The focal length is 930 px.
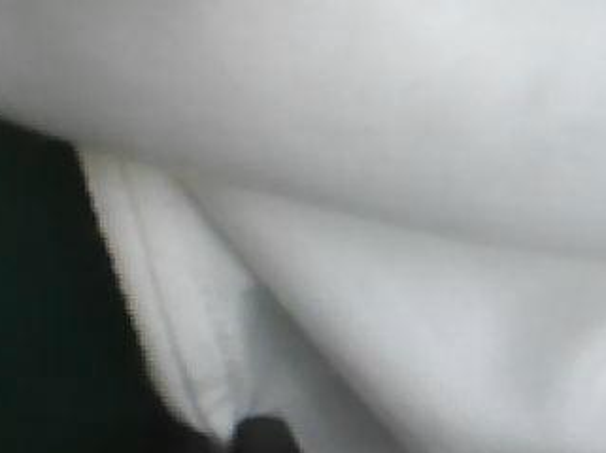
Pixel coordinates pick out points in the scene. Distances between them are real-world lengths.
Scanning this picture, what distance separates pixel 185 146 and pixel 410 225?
0.027m

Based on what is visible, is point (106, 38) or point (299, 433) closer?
point (106, 38)

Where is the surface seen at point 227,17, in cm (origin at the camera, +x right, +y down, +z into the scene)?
(-0.7, -2.0, 8.9)

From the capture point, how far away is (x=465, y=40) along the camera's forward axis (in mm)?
95

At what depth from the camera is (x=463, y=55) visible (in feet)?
0.310

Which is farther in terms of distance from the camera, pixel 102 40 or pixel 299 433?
pixel 299 433

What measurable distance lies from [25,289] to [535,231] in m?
0.058

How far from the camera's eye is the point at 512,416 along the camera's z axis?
0.365 ft

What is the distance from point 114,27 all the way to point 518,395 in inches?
2.44

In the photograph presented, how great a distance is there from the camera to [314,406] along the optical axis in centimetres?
11.9

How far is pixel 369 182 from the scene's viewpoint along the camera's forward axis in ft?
0.322

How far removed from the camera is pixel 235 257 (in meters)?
0.110

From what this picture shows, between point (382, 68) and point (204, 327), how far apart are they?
37mm

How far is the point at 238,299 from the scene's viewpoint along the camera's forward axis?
0.364 feet

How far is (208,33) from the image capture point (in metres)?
0.089

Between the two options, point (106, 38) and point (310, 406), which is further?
point (310, 406)

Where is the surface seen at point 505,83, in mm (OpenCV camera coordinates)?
(20, -14, 96)

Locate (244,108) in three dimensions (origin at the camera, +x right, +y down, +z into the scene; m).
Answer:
(-0.006, -0.012, 0.092)

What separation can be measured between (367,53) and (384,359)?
0.037m

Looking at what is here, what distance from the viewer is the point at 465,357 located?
110mm
